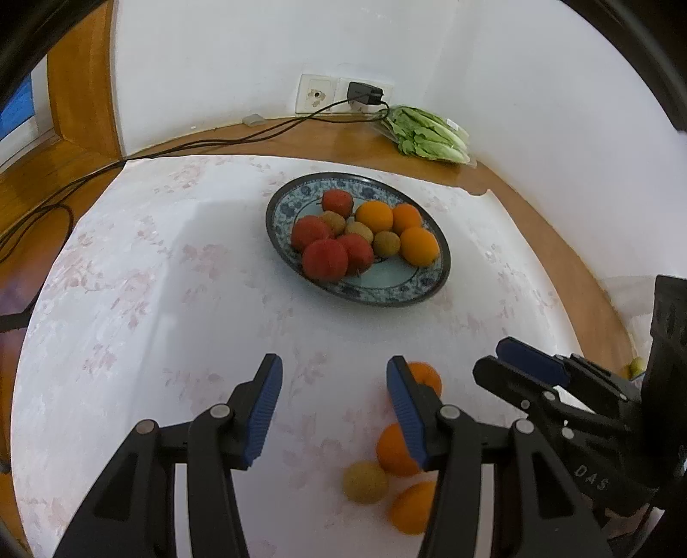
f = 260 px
### Could you estimate how far the spot at (x=542, y=280) is from the camera? Give it in mm. Answer in JSON.
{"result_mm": 284}

### I want to know how far the spot at (x=346, y=371) is from the spot at (x=542, y=280). Give it in mm. Answer in JSON.
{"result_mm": 318}

### the spot at (x=169, y=433) further from lens than the spot at (x=525, y=254)
Answer in JSON.
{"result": false}

### Need to know how much deeper the spot at (x=346, y=371) is than the spot at (x=524, y=378). Give it in mm. Answer in JSON.
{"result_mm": 66}

### What's the depth to the spot at (x=291, y=219)? Give it in mm. Answer in JSON.
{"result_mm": 232}

### What depth would a depth sensor at the camera report for the spot at (x=237, y=226)? Give it in mm. Answer in JSON.
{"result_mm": 223}

### What's the 3D distance the spot at (x=525, y=254) to the spot at (x=169, y=433)? Give it in mm. Answer in JSON.
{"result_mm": 429}

